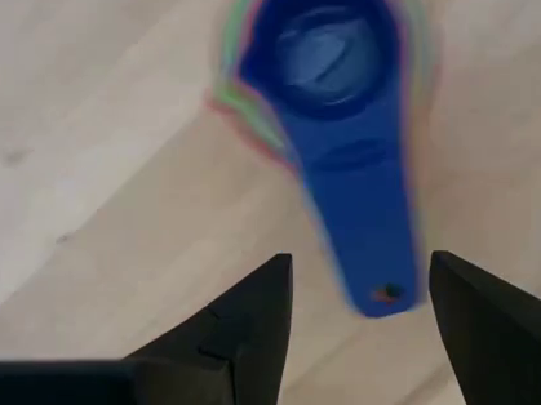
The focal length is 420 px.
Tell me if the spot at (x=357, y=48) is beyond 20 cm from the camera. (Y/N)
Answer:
N
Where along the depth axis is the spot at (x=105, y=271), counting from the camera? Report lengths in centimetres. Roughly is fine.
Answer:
Approx. 24 cm
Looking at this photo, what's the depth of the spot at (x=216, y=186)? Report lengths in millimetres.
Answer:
Approx. 226 mm
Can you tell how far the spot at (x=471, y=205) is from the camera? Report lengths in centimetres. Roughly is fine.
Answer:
Approx. 21 cm
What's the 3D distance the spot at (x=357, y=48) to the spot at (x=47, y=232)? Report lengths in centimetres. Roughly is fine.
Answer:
Approx. 19 cm
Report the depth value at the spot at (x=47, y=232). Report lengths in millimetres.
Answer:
Approx. 242 mm
